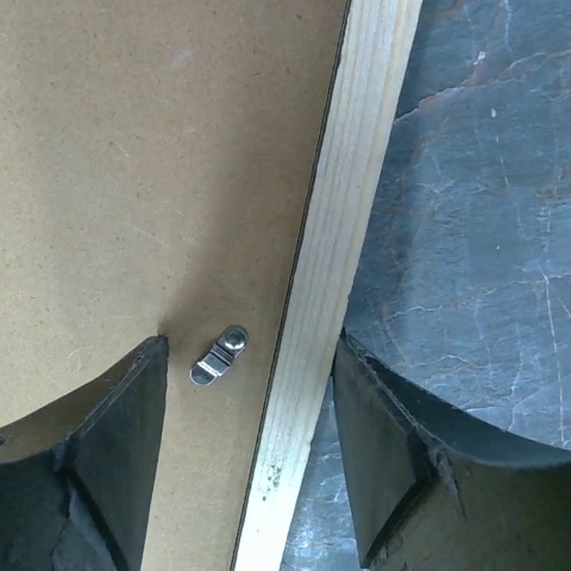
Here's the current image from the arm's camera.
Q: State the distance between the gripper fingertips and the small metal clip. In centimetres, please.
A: 1.0 centimeters
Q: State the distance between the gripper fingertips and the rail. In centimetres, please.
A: 5.0 centimeters
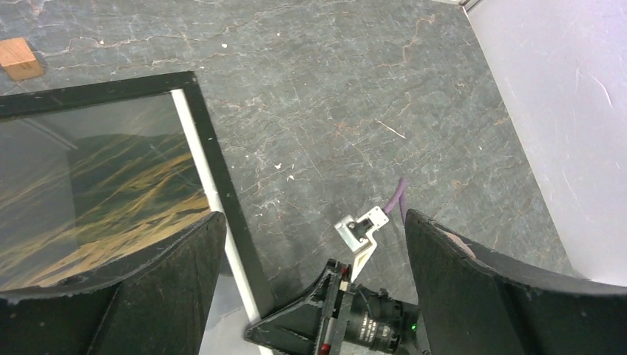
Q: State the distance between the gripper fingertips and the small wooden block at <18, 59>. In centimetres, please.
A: 39.9 centimeters
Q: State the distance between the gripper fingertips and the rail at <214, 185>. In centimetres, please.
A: 25.5 centimeters
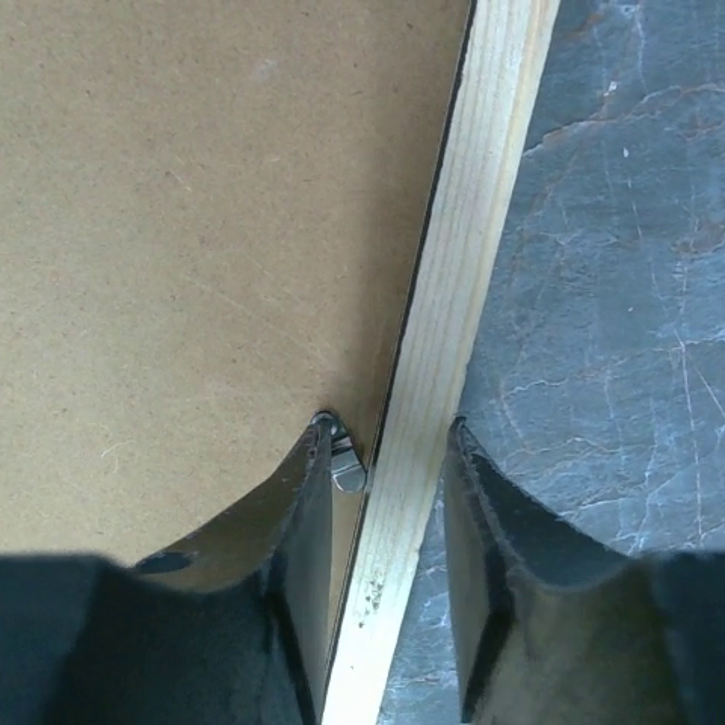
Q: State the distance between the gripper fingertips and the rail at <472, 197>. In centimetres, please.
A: 5.6 centimeters
